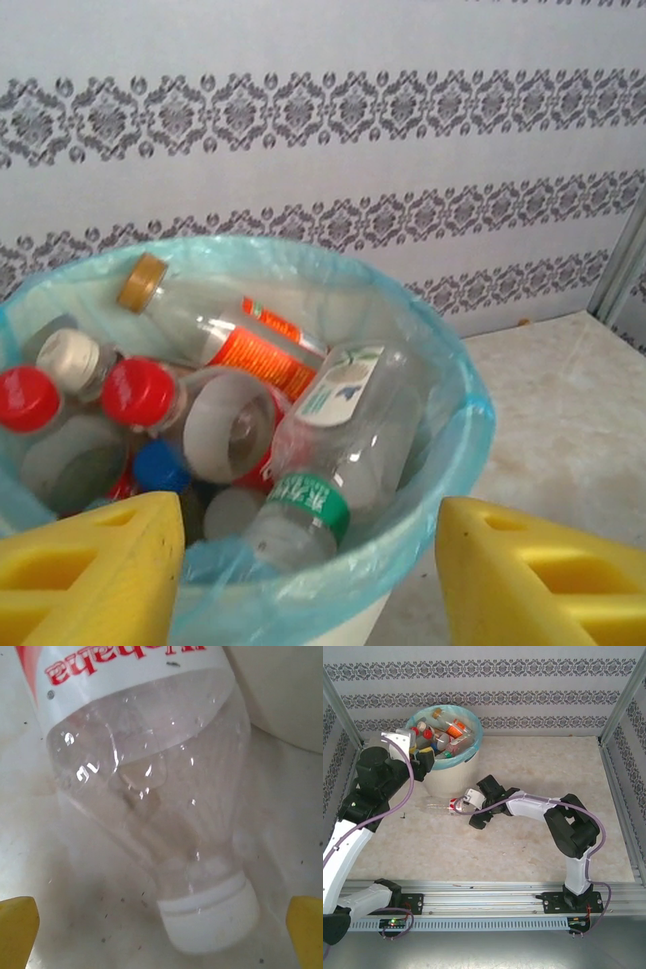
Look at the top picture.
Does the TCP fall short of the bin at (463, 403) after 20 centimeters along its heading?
no

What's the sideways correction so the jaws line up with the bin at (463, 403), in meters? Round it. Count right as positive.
0.08

